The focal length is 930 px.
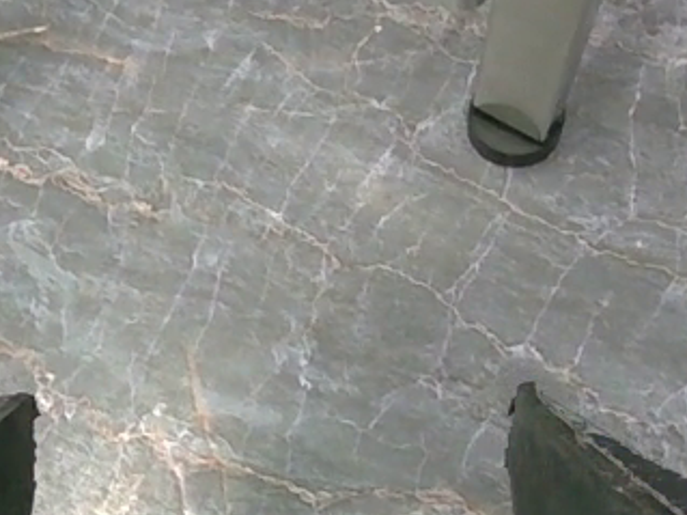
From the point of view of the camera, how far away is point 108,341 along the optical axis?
8.80 inches

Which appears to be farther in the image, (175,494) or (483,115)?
(483,115)

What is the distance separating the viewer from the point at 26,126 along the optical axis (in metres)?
0.25

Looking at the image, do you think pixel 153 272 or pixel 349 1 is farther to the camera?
pixel 349 1

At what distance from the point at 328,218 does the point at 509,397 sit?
6.2 centimetres

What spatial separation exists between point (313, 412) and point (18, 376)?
2.88 inches

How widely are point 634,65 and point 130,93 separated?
13.1 cm

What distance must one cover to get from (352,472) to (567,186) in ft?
0.29

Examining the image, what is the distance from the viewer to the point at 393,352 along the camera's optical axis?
0.22 m

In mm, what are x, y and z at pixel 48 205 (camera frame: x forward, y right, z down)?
(239, -77, -13)

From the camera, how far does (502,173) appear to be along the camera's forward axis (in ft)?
0.77

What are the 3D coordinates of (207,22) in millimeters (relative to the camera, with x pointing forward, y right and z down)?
(257, -38, -64)

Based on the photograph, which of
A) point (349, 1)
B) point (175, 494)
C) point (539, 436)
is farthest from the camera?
point (349, 1)

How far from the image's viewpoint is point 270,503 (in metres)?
0.21

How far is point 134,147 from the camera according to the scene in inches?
9.60

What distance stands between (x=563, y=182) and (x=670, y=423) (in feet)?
0.21

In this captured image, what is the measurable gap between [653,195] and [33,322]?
0.15 meters

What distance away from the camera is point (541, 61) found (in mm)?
203

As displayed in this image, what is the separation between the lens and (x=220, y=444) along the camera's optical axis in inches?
8.35

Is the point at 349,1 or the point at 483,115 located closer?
the point at 483,115

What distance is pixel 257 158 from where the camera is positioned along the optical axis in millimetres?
240

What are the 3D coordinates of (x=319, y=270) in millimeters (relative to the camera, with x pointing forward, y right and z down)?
(228, -6, 3)

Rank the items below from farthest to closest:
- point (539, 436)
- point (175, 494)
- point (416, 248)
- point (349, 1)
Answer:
point (349, 1), point (416, 248), point (175, 494), point (539, 436)
